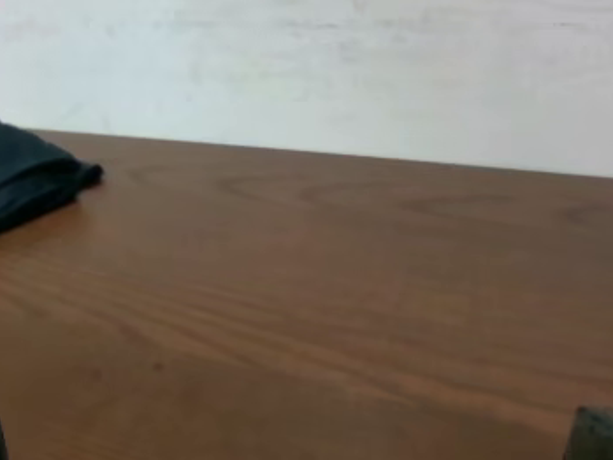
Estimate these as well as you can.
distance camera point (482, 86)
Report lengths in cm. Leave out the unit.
56.7
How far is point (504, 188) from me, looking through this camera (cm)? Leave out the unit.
55.7
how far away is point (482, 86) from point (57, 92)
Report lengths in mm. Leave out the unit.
535
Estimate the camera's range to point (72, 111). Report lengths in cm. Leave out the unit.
75.2
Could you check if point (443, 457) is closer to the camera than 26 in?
yep
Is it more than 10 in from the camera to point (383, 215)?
yep
